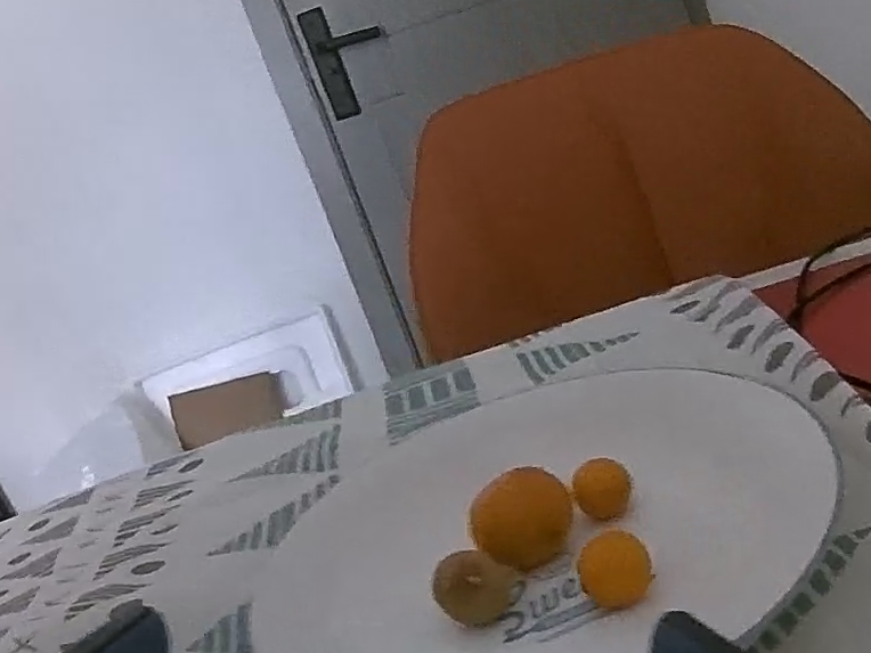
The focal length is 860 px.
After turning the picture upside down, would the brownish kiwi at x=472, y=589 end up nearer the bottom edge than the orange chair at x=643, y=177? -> no
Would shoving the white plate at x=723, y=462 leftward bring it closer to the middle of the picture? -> yes
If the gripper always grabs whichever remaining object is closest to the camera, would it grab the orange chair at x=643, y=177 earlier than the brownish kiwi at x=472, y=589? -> no
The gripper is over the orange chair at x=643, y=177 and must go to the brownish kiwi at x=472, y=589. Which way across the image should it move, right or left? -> left
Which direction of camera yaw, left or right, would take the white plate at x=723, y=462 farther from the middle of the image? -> left
